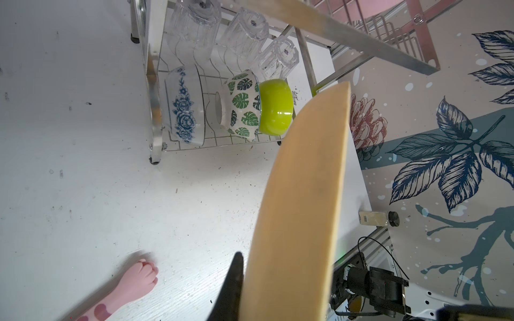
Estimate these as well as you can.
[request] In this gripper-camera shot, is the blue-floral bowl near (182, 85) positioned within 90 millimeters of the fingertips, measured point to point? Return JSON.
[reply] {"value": false}
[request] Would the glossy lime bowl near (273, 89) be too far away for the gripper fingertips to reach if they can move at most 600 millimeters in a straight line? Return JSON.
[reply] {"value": false}
